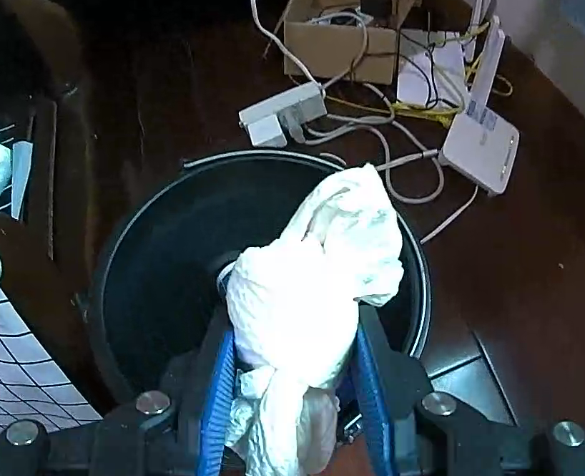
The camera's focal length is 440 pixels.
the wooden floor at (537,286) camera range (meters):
0.526
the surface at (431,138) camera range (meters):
0.663
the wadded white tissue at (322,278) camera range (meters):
0.103
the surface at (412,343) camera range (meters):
0.261
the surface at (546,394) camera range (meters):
0.453
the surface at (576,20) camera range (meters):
0.333
